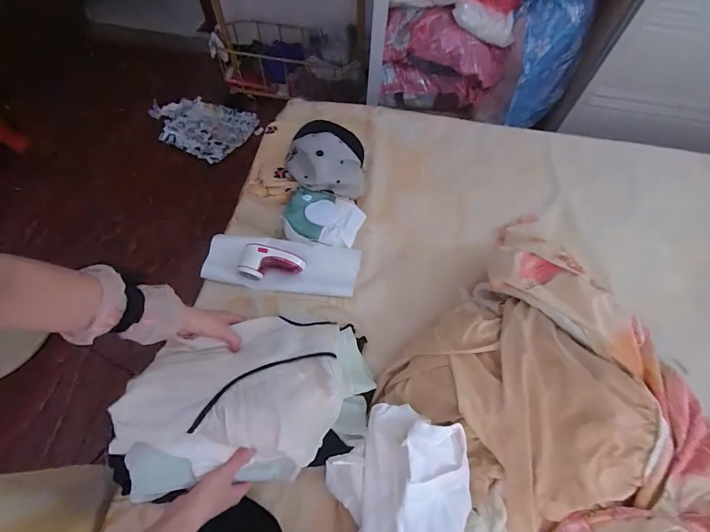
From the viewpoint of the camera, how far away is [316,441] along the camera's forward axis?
1.689 feet

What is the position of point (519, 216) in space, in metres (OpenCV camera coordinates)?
(0.411, -0.124, 0.872)

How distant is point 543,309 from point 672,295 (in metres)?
0.488

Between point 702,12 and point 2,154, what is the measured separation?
2.469 meters

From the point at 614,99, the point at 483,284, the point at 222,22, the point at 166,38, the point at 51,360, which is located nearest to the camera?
the point at 483,284

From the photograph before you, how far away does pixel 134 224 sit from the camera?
1.436 meters

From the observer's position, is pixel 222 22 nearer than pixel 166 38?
Yes

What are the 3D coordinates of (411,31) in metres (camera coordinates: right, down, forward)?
(0.221, -0.917, 1.360)

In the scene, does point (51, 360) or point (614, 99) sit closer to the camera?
point (51, 360)

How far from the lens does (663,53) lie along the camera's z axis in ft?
3.820

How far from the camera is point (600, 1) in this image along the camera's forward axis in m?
1.161

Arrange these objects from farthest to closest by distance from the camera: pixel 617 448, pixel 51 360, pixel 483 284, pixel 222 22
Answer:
pixel 222 22 > pixel 51 360 > pixel 483 284 > pixel 617 448

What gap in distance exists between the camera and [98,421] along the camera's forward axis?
1129 millimetres

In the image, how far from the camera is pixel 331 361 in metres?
0.593

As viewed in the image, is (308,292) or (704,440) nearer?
(704,440)

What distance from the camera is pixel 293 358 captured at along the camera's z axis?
589 millimetres

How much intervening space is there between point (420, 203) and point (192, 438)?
691mm

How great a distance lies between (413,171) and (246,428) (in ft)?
2.379

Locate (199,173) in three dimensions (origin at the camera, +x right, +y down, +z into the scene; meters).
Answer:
(-0.700, -0.419, 1.568)

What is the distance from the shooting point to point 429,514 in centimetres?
46.1

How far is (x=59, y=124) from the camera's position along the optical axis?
1.488 meters

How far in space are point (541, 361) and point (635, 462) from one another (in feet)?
0.519

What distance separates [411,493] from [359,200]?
623mm
